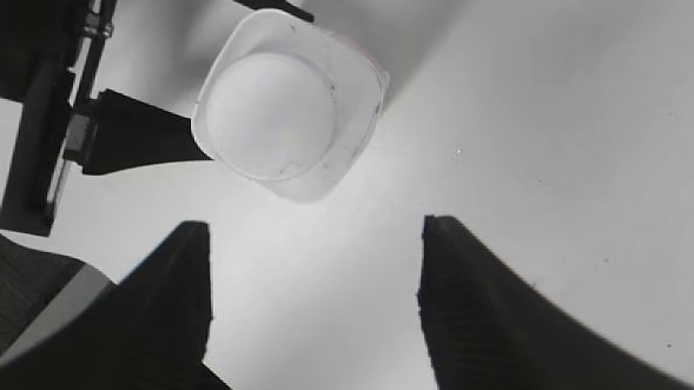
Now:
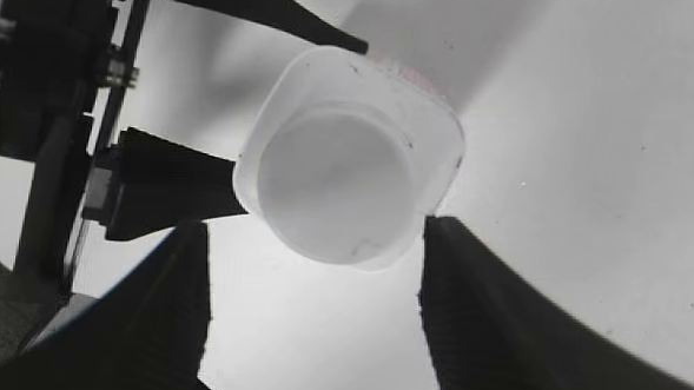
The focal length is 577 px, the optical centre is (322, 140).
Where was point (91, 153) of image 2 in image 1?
[72, 104]
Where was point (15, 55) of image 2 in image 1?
[9, 5]
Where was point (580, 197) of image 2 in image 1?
[505, 161]
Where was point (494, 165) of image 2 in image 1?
[431, 133]
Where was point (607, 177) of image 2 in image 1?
[528, 144]
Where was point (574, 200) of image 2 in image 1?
[500, 165]
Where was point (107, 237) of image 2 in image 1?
[83, 172]
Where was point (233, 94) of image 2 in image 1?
[203, 68]
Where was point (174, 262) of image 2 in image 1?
on the gripper
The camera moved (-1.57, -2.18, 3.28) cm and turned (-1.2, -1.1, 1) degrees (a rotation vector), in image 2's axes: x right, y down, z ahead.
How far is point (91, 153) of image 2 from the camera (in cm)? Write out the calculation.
In image 1: (72, 104)
Lens distortion: small
Without the rotation = (72, 104) rotated by (1.2, 1.1, -1) degrees = (84, 96)
Disparity in y = 96 − 153 = -57 px
Pixels from centre = 96 − 140 = -44 px
Depth = (focal length × move down − pixels from centre × move ahead) / disparity = (577 × (-2.18) − (-44) × 3.28) / (-57) = (-1257.86 − (-144.32)) / (-57) = -1113.54 / (-57) = 19.5 cm
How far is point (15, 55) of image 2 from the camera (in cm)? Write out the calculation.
In image 1: (9, 5)
Lens distortion: small
Without the rotation = (9, 5) rotated by (1.2, 1.1, -1) degrees = (19, -1)
Disparity in y = -1 − 55 = -56 px
Pixels from centre = -1 − 140 = -141 px
Depth = (focal length × move down − pixels from centre × move ahead) / disparity = (577 × (-2.18) − (-141) × 3.28) / (-56) = (-1257.86 − (-462.48)) / (-56) = -795.38 / (-56) = 14.2 cm
